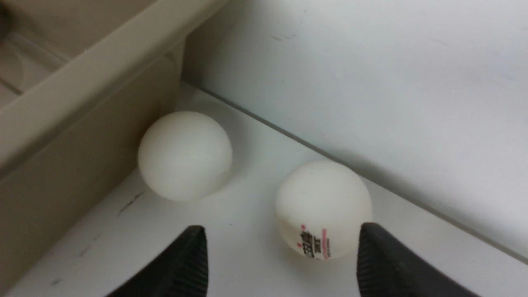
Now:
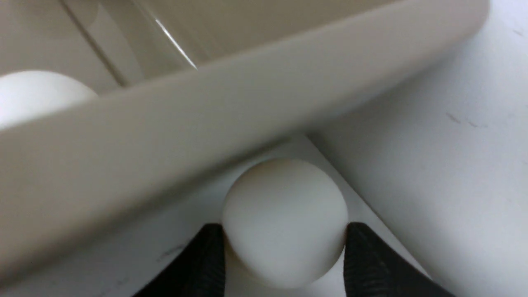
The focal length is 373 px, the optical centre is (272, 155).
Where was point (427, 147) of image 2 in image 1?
[277, 66]
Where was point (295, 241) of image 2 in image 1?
[188, 161]
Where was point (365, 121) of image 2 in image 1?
[237, 64]
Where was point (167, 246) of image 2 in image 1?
[124, 203]
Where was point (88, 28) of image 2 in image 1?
[16, 80]
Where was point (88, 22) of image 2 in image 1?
[15, 76]
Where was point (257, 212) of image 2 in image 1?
[159, 153]
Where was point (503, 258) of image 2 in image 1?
[355, 120]
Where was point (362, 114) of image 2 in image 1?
[233, 60]
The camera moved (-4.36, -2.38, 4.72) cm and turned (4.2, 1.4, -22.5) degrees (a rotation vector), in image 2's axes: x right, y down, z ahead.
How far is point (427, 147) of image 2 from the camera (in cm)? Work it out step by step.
In image 1: (277, 66)
Lens distortion: small
With the camera's turn undone = (277, 66) rotated by (-4.2, -1.4, 22.5) degrees = (296, 101)
Parallax in x = 296 − 427 = -131 px
Pixels from centre = 296 − 272 = 24 px
Depth = (focal length × move right − pixels from centre × move ahead) ÷ parallax = (373 × (-4.36) − 24 × 4.72) ÷ (-131) = (-1626.28 − 113.28) ÷ (-131) = -1739.56 ÷ (-131) = 13.3 cm
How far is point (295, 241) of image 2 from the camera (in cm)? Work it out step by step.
In image 1: (188, 161)
Lens distortion: small
With the camera's turn undone = (188, 161) rotated by (-4.2, -1.4, 22.5) degrees = (177, 153)
Parallax in x = 177 − 295 = -118 px
Pixels from centre = 177 − 272 = -95 px
Depth = (focal length × move right − pixels from centre × move ahead) ÷ parallax = (373 × (-4.36) − (-95) × 4.72) ÷ (-118) = (-1626.28 − (-448.4)) ÷ (-118) = -1177.88 ÷ (-118) = 10.0 cm
